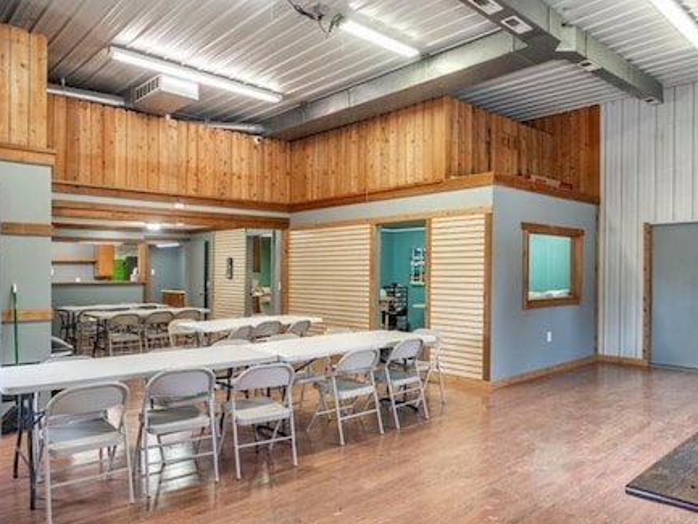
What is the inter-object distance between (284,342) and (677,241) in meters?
6.39

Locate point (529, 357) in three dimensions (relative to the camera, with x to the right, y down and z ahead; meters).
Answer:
(2.47, 1.32, 7.20)

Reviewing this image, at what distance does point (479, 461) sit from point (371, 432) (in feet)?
3.54

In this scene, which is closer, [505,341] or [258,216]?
[505,341]

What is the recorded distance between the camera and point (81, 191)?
23.2ft

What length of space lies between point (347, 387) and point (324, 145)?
17.9 ft

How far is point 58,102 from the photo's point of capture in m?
6.92

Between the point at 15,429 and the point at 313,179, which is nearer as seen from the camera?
the point at 15,429

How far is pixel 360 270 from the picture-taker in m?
8.33

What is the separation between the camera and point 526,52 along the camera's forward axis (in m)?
5.73

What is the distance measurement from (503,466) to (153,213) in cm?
605

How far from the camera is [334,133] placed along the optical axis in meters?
8.92

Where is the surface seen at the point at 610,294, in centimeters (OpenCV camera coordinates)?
(424, 54, 861)

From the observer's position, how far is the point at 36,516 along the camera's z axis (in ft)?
9.84

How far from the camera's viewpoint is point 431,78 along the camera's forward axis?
654 centimetres

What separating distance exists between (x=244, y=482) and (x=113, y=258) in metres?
10.8

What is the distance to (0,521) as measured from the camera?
2932mm

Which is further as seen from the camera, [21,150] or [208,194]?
[208,194]

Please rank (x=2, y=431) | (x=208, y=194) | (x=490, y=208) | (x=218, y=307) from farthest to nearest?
(x=218, y=307) > (x=208, y=194) > (x=490, y=208) > (x=2, y=431)

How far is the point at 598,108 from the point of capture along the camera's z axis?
8772mm

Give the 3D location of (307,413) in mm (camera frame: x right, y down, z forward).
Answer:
(-438, 1572, 5312)

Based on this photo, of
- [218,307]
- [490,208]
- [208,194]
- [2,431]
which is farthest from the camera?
[218,307]

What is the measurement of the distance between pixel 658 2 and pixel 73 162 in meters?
6.99
